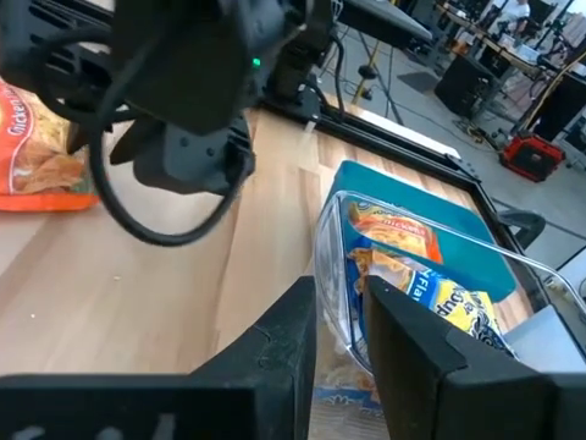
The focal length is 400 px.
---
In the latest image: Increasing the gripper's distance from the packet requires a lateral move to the left.
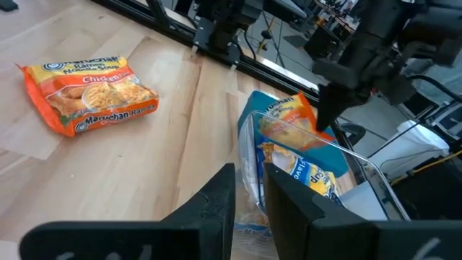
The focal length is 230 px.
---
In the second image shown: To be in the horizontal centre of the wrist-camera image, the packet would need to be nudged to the right.
